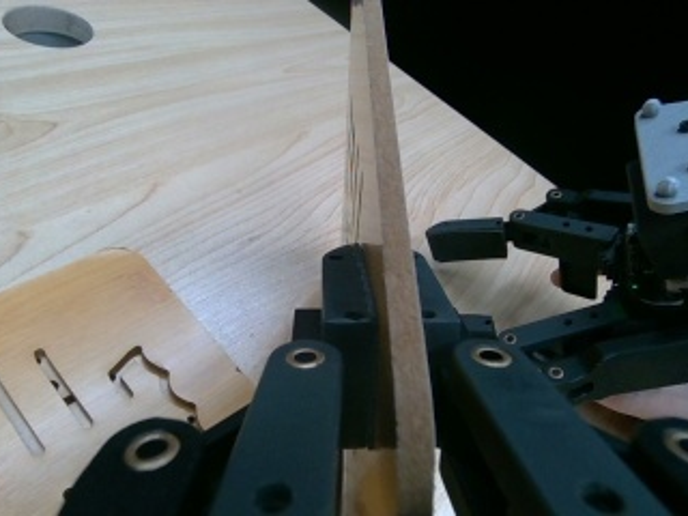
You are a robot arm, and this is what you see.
<question>distance camera the surface at (190, 209)</question>
<answer>about 0.232 metres</answer>
<question>What is the distance between the camera and the board located at (379, 181)?</question>
<answer>about 0.089 metres</answer>
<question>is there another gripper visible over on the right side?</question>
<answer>yes, there's a second one on the right.</answer>
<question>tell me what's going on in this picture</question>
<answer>a black gripper is holding a thin brown board upright, seen nearly edge-on, above a light wood-grain table. a flat wooden piece with cut-out slots lies at the lower left, and another black gripper is on the right. the background past the table edge is dark.</answer>
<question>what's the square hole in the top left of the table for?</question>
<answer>the hole is round, not square, and its purpose isn't shown</answer>
